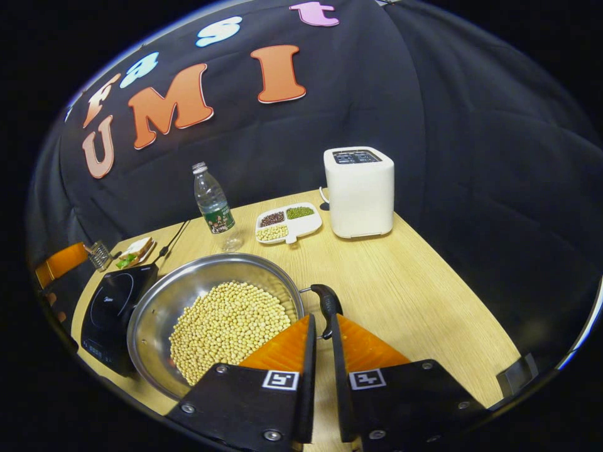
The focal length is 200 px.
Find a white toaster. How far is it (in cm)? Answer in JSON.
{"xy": [359, 170], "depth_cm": 31.7}
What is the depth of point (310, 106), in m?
0.593
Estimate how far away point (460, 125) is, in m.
0.479
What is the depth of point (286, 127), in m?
0.625
